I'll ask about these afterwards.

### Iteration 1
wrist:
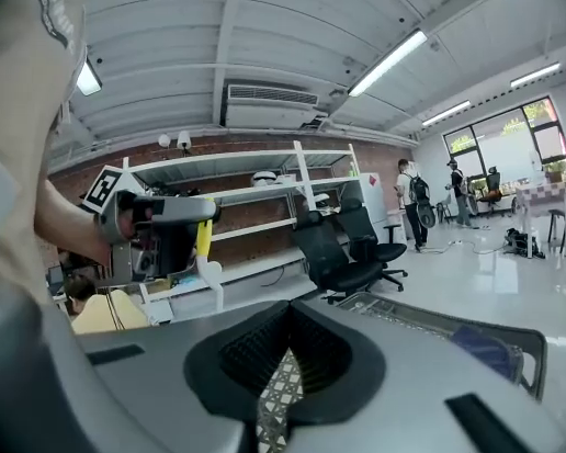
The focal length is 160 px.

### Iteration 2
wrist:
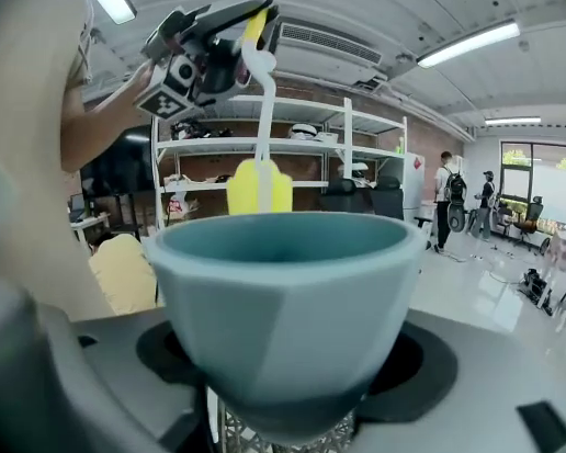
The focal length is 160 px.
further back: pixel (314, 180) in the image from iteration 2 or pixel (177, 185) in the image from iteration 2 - Pixel (314, 180) in the image from iteration 2
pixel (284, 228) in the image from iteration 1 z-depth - 2.58 m
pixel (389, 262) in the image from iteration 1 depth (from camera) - 2.37 m
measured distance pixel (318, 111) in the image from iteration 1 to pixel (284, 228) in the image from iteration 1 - 2.09 m
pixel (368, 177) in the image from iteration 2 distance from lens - 2.46 m
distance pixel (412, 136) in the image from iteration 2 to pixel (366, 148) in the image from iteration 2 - 2.04 m
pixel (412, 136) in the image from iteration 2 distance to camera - 2.54 m
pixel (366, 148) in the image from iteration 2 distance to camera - 1.72 m
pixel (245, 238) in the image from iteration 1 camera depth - 2.35 m
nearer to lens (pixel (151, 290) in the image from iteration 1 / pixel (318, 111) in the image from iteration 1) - Pixel (151, 290) in the image from iteration 1
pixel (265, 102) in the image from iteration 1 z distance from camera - 1.94 m
